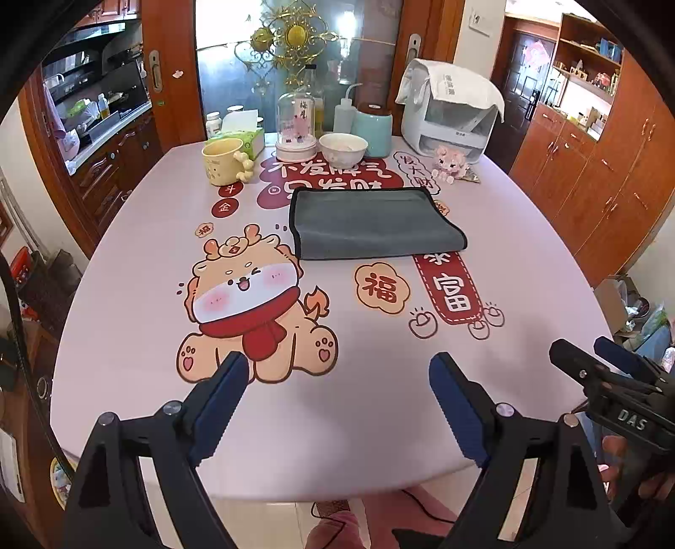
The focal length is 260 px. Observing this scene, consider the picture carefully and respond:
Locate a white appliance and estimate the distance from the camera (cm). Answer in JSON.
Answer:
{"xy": [452, 114], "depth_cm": 55.0}

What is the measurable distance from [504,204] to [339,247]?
51.2 centimetres

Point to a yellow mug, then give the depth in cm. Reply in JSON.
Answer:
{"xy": [224, 163], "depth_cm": 45.0}

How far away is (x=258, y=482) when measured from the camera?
209 millimetres

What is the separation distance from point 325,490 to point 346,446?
57 mm

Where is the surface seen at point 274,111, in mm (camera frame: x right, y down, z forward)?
(-193, -550, 670)

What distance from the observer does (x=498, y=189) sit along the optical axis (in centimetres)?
61.4

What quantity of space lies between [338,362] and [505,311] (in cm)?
28.8

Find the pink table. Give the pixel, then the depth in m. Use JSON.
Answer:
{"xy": [380, 401], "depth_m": 0.275}

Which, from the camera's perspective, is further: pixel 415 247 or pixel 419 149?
pixel 419 149

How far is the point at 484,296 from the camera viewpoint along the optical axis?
0.375 meters

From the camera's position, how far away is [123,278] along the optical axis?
1.121 ft

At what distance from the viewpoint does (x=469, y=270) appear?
406 millimetres

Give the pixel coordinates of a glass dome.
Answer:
(298,127)

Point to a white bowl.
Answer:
[343,149]

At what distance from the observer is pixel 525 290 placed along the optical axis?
391 millimetres

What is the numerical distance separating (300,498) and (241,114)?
0.768 meters

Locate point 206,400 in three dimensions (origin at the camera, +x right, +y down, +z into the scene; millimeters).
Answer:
(-45, 40, 76)

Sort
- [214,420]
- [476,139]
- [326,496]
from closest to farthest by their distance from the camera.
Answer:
1. [214,420]
2. [326,496]
3. [476,139]

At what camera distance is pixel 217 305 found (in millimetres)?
330

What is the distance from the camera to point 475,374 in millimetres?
297

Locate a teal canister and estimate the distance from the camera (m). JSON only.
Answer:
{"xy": [373, 133], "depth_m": 0.553}

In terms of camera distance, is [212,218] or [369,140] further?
[369,140]
